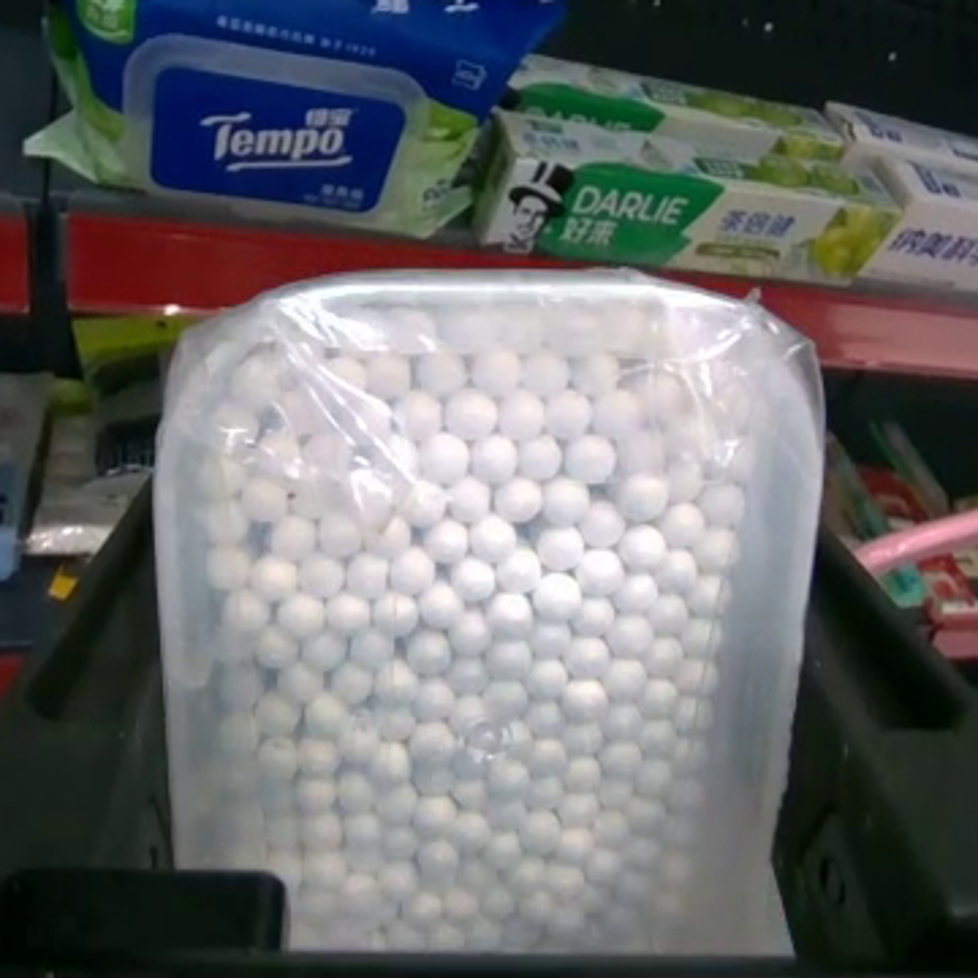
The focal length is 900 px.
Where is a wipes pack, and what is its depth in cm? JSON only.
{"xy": [294, 110], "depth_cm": 34.5}
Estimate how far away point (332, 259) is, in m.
0.406
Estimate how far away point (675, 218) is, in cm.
43.2
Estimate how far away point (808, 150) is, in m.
0.483
